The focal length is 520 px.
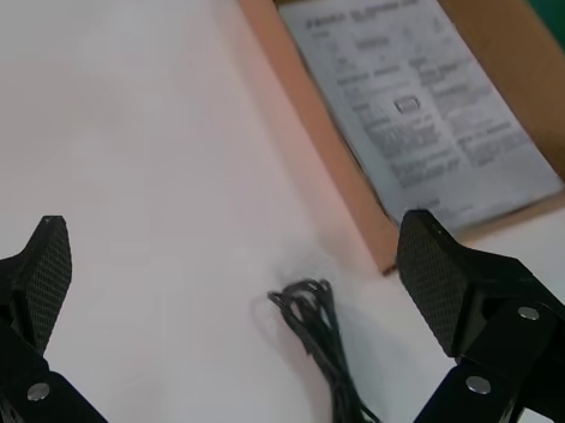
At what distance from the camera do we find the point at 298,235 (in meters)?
0.340

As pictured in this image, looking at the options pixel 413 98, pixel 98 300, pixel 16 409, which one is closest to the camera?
pixel 16 409

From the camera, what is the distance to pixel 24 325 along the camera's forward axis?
4.25 inches

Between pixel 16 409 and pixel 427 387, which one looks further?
pixel 427 387

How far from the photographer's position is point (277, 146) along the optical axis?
36.1 cm

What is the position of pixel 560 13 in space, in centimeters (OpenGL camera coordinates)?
(27.2, 19.7, -56.1)

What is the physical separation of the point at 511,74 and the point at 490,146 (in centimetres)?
6.3

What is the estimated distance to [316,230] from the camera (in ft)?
1.134

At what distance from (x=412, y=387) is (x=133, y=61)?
0.275 m

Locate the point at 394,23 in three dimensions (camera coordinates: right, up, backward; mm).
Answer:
(88, 152, -437)

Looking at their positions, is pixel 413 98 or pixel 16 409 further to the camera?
pixel 413 98

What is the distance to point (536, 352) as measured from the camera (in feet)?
0.315

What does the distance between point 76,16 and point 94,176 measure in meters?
0.128

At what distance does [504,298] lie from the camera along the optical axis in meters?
0.114

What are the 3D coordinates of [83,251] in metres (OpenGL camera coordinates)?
(-0.115, -0.023, -0.289)

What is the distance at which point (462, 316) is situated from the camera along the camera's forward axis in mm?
125

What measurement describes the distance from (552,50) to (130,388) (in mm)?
372

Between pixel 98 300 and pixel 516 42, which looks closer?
pixel 98 300

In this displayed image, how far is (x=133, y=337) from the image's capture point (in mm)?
281

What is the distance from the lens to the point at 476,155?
41.2cm

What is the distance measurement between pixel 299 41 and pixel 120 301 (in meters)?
0.237

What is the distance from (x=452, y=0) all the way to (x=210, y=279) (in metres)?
0.315

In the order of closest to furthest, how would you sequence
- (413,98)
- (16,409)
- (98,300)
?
1. (16,409)
2. (98,300)
3. (413,98)
